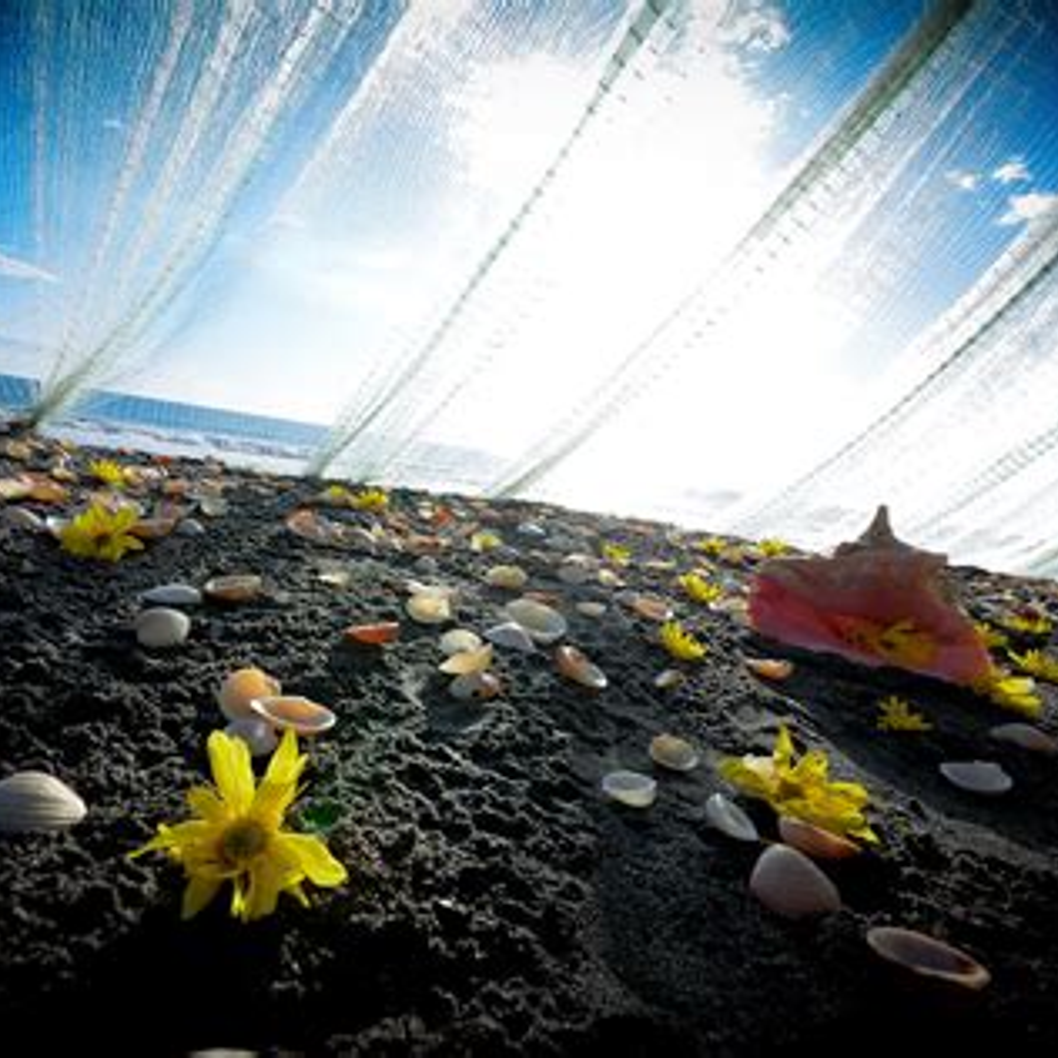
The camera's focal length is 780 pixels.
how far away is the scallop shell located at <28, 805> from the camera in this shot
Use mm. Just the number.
257

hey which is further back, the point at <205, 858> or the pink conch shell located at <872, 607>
pink conch shell located at <872, 607>

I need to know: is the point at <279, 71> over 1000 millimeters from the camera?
No

